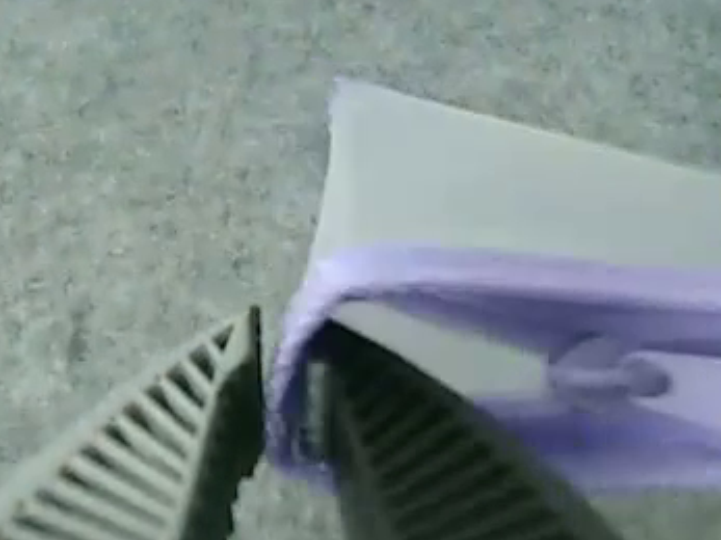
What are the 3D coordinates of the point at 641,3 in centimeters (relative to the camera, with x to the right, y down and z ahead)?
(11.0, -10.5, 36.4)

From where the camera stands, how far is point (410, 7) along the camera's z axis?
360 millimetres

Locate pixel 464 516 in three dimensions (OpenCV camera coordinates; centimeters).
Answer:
(1.0, 2.3, 9.2)

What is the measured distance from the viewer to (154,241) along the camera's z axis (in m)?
0.308

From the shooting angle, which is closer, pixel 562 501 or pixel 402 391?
pixel 562 501

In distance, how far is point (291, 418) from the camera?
127mm

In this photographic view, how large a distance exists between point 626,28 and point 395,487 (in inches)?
11.83

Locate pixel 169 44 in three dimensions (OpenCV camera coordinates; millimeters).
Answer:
(-73, -86, 349)

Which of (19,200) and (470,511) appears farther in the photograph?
(19,200)

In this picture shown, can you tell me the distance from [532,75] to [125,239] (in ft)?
0.522

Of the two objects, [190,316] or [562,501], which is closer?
[562,501]

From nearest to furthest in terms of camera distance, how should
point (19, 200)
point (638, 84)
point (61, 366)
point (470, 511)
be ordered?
1. point (470, 511)
2. point (61, 366)
3. point (19, 200)
4. point (638, 84)

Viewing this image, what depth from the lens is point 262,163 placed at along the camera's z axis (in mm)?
324

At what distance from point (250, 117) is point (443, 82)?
0.239 feet

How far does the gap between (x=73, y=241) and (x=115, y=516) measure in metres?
0.229

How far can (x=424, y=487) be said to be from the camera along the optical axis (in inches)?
3.84

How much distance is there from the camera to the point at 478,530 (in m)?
0.090

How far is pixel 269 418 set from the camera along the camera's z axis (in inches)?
5.03

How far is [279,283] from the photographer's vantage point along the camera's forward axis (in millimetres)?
302

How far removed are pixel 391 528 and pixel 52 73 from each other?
29.2 cm

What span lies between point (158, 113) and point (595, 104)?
15.8cm

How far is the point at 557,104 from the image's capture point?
33.9 centimetres

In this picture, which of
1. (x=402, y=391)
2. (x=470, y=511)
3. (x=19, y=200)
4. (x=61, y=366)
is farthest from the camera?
(x=19, y=200)
